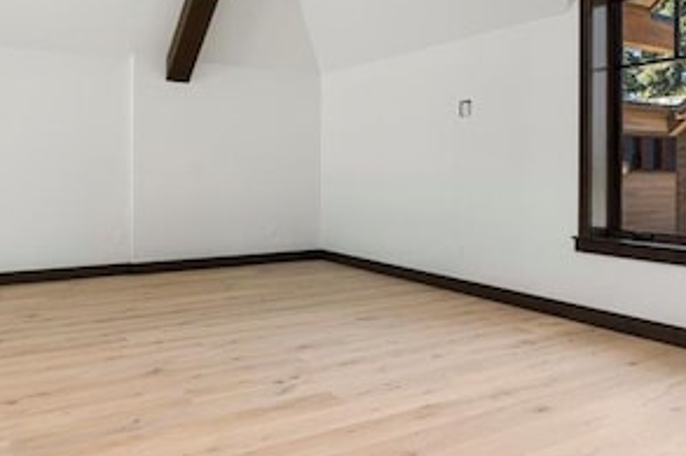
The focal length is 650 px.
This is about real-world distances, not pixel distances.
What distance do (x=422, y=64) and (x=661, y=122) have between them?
2.14m

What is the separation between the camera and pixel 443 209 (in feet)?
18.2

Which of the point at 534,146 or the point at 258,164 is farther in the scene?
the point at 258,164

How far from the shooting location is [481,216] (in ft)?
17.0

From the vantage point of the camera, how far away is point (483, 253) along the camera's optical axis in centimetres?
520

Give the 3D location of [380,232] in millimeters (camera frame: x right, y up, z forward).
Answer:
(347, -21, 6370)

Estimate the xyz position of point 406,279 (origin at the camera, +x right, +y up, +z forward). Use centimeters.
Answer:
(56, -44, 601)

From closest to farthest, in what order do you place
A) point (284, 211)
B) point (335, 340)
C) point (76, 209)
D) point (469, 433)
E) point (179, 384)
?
point (469, 433) < point (179, 384) < point (335, 340) < point (76, 209) < point (284, 211)

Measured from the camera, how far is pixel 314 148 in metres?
7.22

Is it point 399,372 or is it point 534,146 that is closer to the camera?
point 399,372

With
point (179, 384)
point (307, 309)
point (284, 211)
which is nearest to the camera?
point (179, 384)

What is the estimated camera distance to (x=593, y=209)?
4.40 meters

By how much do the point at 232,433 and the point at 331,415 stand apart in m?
0.44

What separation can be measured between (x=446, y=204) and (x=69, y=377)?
3.31 metres

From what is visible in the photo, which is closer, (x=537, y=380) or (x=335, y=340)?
(x=537, y=380)

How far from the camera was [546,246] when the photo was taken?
4682 mm

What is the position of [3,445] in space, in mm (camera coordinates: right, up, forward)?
(-1287, -811, 2485)

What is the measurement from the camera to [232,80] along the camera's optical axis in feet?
21.6

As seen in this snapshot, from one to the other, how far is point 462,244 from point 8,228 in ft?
12.8

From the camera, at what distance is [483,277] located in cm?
521

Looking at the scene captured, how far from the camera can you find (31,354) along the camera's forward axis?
12.0 ft

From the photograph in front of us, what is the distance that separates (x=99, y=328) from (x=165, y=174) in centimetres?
240

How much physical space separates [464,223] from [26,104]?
12.9ft
